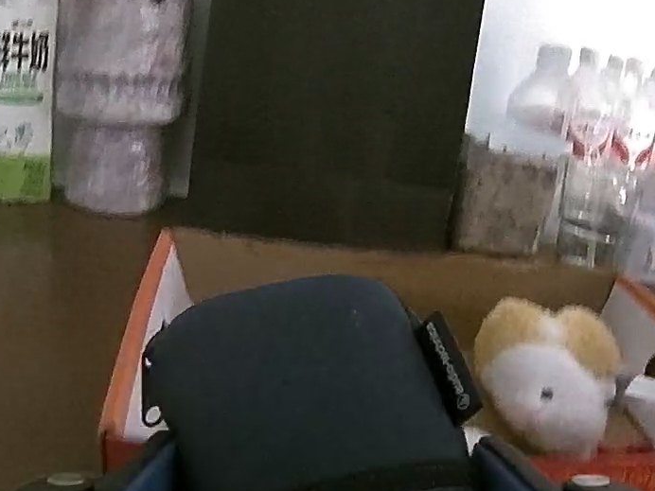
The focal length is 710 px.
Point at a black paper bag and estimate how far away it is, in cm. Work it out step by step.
Location: (345, 12)
Edge pixels: (205, 54), (470, 91)
Size in pixels = √((470 - 205)² + (91 - 54)²) = 268 px
Physical size ≈ 25.2 cm
Distance from the camera = focal length × physical size / size in pixels = 710 × 25.2 / 268 = 66.8 cm
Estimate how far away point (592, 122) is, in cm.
74.3
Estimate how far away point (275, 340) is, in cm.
15.6
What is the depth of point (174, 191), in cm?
74.6
